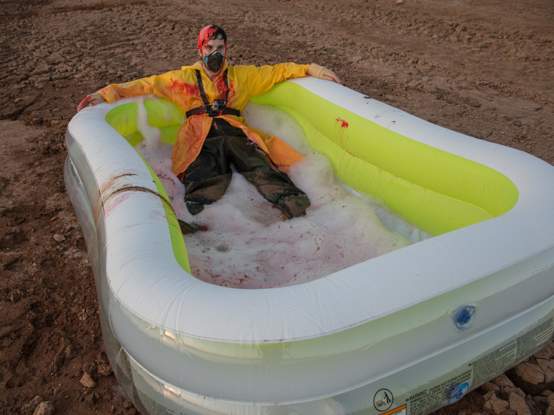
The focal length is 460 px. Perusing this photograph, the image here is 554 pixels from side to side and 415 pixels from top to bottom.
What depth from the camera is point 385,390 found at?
1.26 m

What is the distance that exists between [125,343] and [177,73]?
1758 mm

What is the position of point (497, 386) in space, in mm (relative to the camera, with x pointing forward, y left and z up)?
(1557, -741, -601)

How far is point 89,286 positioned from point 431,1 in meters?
5.99

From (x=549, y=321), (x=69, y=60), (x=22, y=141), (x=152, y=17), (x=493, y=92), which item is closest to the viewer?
(x=549, y=321)

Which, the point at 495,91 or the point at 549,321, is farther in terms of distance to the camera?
the point at 495,91

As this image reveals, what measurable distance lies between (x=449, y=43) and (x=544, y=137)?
2047 millimetres

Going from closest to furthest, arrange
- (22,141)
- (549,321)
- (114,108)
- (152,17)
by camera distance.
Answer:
(549,321), (114,108), (22,141), (152,17)

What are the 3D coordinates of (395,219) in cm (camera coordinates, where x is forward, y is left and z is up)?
(224, -57, -6)

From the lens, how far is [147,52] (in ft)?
15.5

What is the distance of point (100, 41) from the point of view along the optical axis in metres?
5.05

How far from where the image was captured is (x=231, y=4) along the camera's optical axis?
6.40 m

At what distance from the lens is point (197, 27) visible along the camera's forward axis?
5450 millimetres

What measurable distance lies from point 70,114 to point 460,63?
3.50 meters

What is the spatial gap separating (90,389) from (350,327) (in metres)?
0.95

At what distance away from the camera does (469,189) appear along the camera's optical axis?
1899mm

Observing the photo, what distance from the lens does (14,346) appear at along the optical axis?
1.65 metres

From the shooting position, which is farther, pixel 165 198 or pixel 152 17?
pixel 152 17

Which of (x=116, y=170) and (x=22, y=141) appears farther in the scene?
(x=22, y=141)

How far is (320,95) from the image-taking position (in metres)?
2.58

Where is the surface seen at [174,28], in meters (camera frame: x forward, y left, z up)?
(5.44, 1.22, 2.15)

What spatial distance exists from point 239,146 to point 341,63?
7.63ft

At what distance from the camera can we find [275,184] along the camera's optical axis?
2368 millimetres
